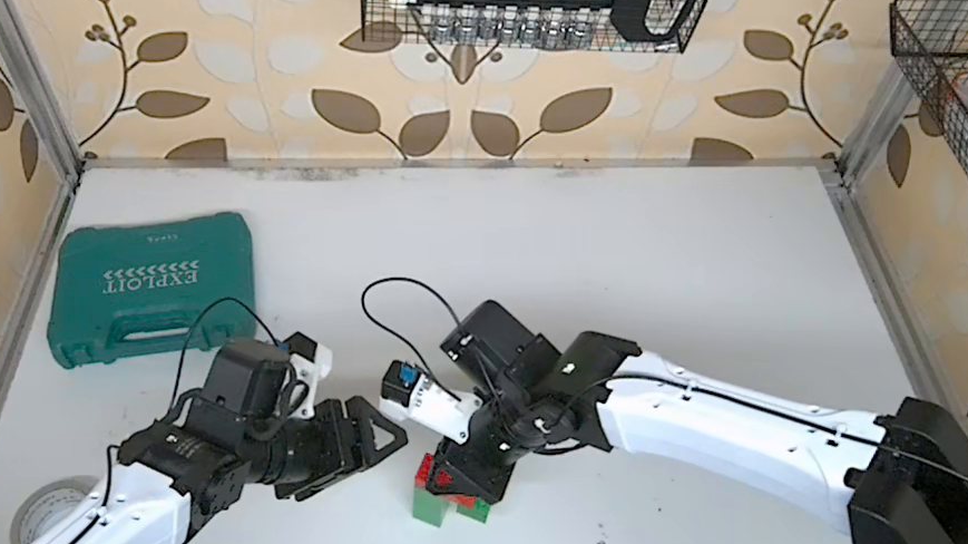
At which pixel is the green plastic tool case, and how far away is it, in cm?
(138, 290), 102.8 cm
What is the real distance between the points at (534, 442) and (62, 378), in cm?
61.2
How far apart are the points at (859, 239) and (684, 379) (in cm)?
75.2
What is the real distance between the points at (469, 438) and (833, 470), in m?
0.332
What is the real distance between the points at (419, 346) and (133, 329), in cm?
44.5
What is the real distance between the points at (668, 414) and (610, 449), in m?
0.064
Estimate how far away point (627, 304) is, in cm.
106.8
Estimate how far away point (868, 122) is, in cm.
118.5
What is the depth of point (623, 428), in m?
0.591
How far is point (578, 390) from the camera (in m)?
0.604
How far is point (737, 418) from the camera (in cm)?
54.2
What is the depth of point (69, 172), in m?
1.251
